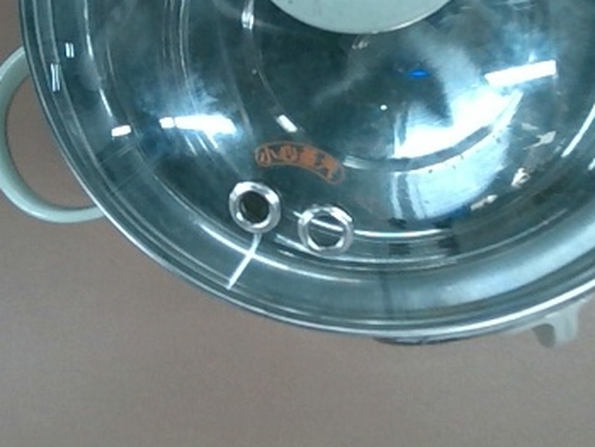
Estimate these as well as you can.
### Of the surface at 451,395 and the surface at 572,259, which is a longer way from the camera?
The surface at 451,395, I'd say.

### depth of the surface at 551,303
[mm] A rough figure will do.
It's about 188mm away.

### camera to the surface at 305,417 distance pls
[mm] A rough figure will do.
About 349mm from the camera.

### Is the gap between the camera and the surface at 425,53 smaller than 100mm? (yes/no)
no

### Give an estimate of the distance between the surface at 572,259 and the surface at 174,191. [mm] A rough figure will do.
roughly 125mm

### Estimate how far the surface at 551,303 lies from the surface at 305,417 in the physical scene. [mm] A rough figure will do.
It comes to 190mm.

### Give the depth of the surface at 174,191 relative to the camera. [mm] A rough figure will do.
Depth: 220mm.

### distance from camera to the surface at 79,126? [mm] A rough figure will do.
About 225mm from the camera.

